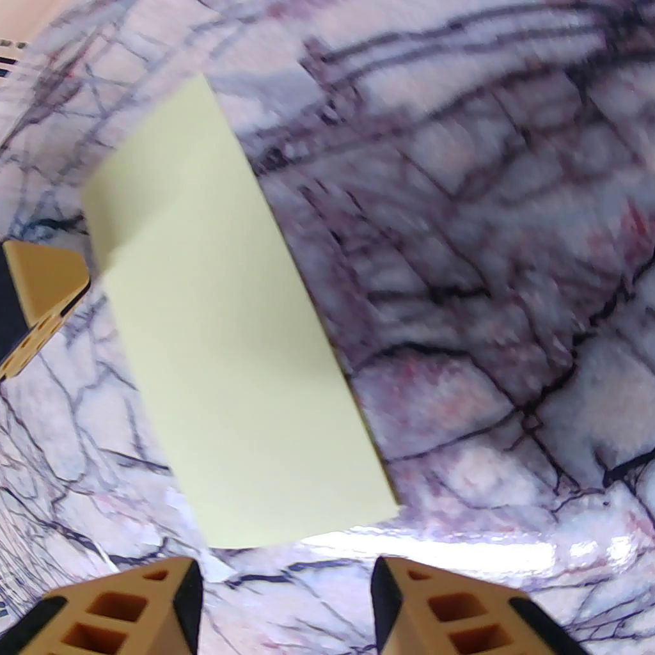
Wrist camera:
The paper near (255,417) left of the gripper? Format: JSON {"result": true}
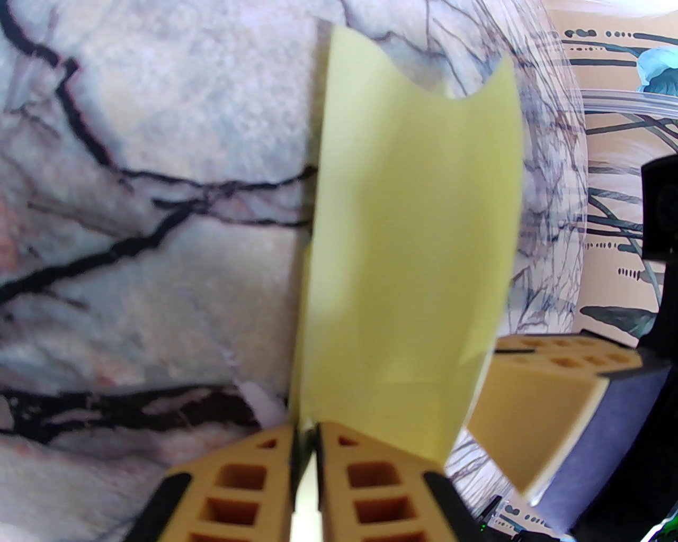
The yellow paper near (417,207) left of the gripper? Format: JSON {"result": false}
